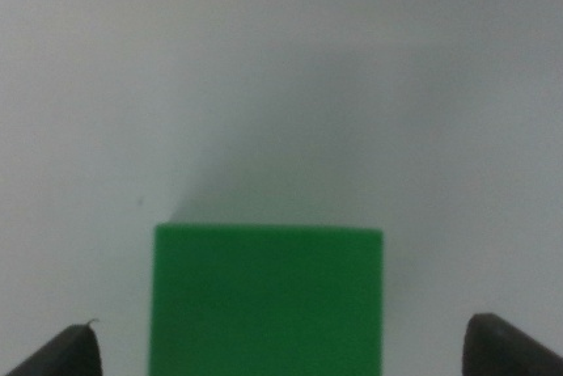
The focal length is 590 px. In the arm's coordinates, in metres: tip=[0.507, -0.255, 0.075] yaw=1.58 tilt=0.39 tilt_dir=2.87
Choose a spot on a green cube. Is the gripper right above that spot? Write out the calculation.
Green cube: pixel (267, 330)
Spot straight below the gripper: (279, 345)
Gap right in the image ~ -0.003 m
Gap up in the image ~ 0.003 m
Image right, in the arm's axes = (cos(yaw), sin(yaw)) = (cos(1.58), sin(1.58)) = (-0.009, 1.000)
Image up, in the arm's axes = (-sin(yaw), cos(yaw)) = (-1.000, -0.009)
Move = gap right * image right + gap up * image up = -0.003 * (-0.009, 1.000) + 0.003 * (-1.000, -0.009) = (-0.003, -0.003) m
New position = tip + move = (0.507, -0.255) + (-0.003, -0.003) = (0.504, -0.258) m
Distance to move = sqrt((-0.003)**2 + (-0.003)**2) = 0.004 m
Lined up (within 0.02 m)? 0.004 < 0.02, so yes
